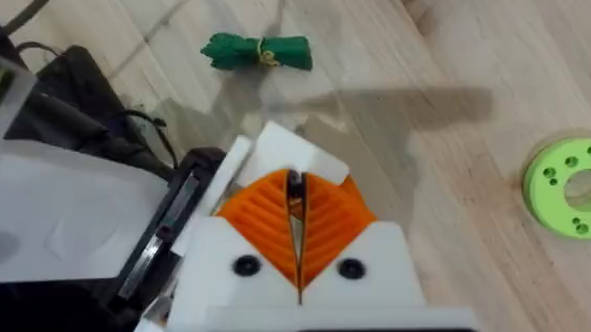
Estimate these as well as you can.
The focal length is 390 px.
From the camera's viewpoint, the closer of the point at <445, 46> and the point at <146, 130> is the point at <445, 46>.
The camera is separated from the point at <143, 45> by 38.8 cm.
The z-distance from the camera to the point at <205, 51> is 35.0 cm.
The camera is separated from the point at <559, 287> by 37.1 cm.
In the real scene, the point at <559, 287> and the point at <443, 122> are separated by 19.2 cm, point to point.
